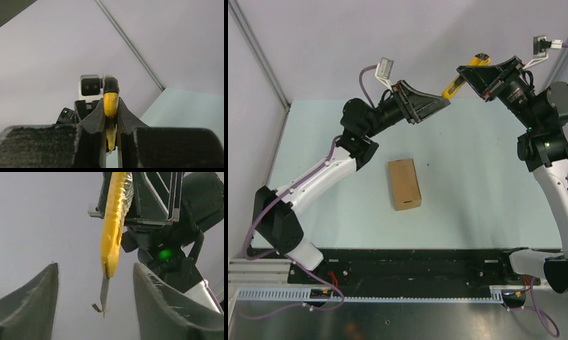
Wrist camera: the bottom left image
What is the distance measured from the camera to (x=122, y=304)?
2.643ft

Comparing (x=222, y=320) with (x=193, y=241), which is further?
(x=193, y=241)

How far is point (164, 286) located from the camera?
0.347 ft

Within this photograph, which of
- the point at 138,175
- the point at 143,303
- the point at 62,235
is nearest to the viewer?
the point at 143,303

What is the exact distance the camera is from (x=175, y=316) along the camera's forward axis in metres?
0.076

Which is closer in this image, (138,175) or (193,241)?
(138,175)

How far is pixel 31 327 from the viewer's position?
0.087m

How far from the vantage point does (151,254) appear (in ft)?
1.088

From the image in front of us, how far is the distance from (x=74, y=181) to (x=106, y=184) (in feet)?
1.636

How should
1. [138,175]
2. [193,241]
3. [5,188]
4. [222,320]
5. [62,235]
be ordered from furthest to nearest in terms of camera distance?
[62,235] → [5,188] → [193,241] → [138,175] → [222,320]

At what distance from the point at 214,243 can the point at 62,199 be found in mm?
452

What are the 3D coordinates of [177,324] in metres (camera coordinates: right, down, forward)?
(0.017, 0.017, 0.068)

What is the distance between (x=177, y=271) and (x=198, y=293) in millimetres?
45

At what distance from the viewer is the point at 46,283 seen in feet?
0.365

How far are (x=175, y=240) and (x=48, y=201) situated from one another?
42.9cm

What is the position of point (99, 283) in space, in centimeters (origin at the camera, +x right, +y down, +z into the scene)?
(-3.9, 7.9, 76.6)

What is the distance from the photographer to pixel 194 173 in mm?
299

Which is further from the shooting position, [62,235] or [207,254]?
[207,254]

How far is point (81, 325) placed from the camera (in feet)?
2.699

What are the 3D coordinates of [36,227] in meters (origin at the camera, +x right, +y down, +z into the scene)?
(-0.205, -0.077, 0.677)

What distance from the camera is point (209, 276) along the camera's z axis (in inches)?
31.36

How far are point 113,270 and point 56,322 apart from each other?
2.361 ft

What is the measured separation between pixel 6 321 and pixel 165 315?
0.149 ft
